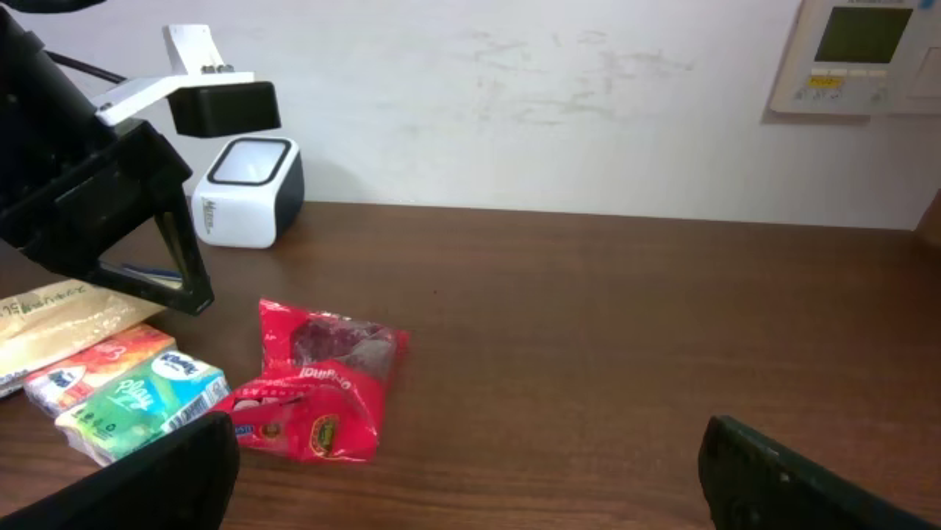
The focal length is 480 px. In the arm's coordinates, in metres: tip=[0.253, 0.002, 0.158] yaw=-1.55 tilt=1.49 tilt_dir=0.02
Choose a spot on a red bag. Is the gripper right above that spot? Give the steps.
Red bag: pixel (305, 411)
Where the gripper would land: below the image
Error right in the image ≈ -0.089 m
Error up in the image ≈ 0.129 m
Image right, in the arm's axes = (cos(yaw), sin(yaw)) = (cos(-1.55), sin(-1.55)) = (0.021, -1.000)
Image up, in the arm's axes = (-sin(yaw), cos(yaw)) = (1.000, 0.021)
Move = error right × image right + error up × image up = -0.089 × (0.021, -1.000) + 0.129 × (1.000, 0.021) = (0.127, 0.092) m
Goal = tip + move = (0.253, 0.002) + (0.127, 0.092) = (0.380, 0.094) m
Distance to move = √(0.127² + 0.092²) = 0.157 m
Lined up (within 0.02 m)? 0.157 ≥ 0.02, so no
